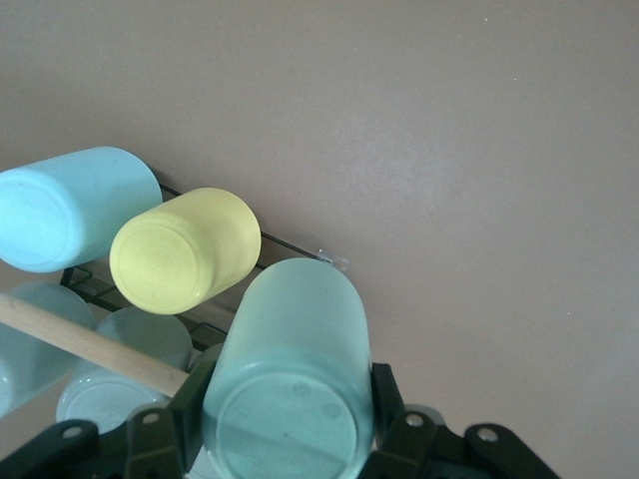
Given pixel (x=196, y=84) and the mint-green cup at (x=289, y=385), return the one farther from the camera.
pixel (x=196, y=84)

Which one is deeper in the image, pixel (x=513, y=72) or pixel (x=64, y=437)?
pixel (x=513, y=72)

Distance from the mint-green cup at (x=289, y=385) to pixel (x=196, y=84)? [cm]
roughly 31.4 cm

